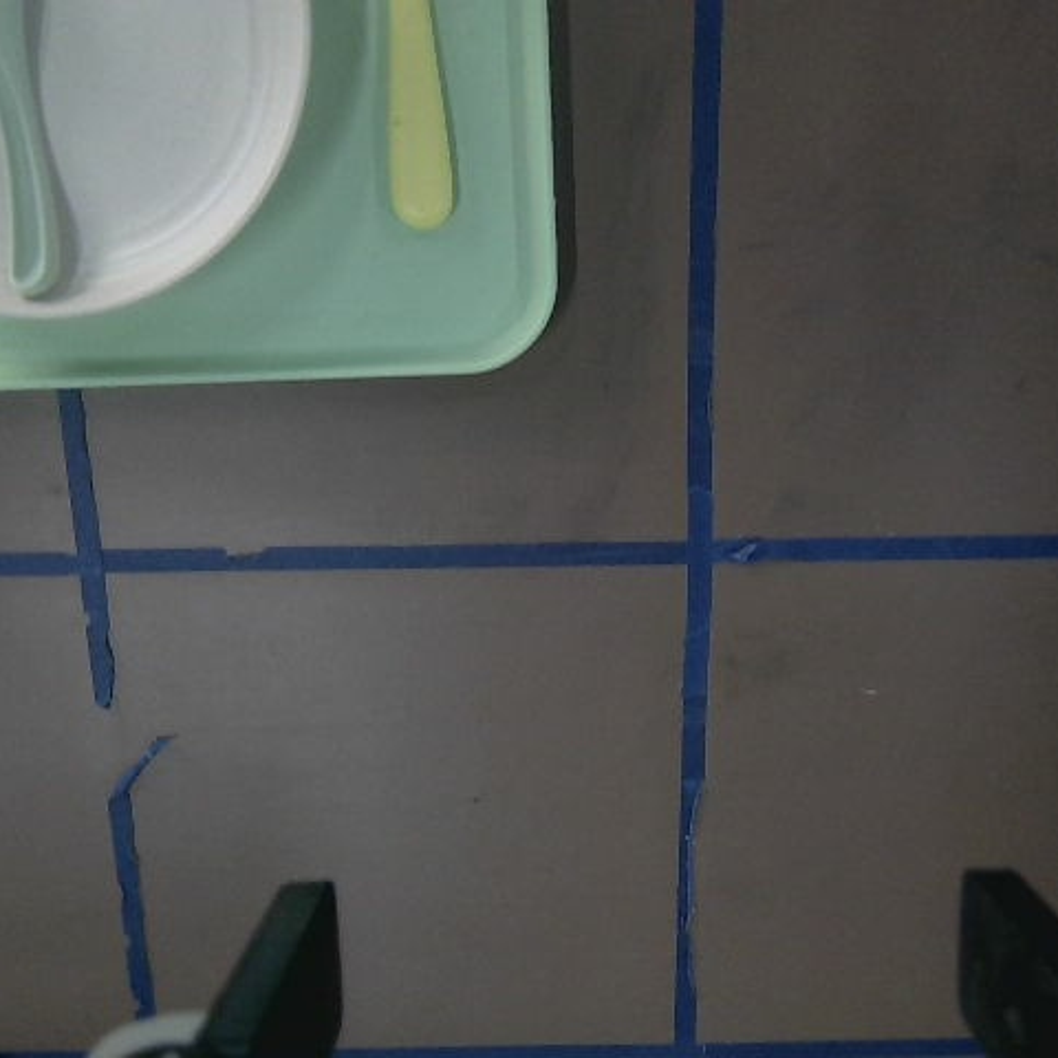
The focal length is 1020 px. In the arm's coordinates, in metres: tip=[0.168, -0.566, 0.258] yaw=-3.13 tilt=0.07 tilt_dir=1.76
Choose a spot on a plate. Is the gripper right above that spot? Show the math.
Plate: at (146, 133)
Where the gripper would land: (593, 567)
Error right in the image ≈ -0.158 m
Error up in the image ≈ 0.167 m
Image right, in the arm's axes = (cos(yaw), sin(yaw)) = (cos(-3.13), sin(-3.13)) = (-1.000, -0.012)
Image up, in the arm's axes = (-sin(yaw), cos(yaw)) = (0.012, -1.000)
Move = error right × image right + error up × image up = -0.158 × (-1.000, -0.012) + 0.167 × (0.012, -1.000) = (0.160, -0.165) m
Goal = tip + move = (0.168, -0.566) + (0.160, -0.165) = (0.328, -0.731) m
Length of the move = √(0.160² + (-0.165)²) = 0.230 m
Lined up (within 0.02 m)? 0.230 ≥ 0.02, so no
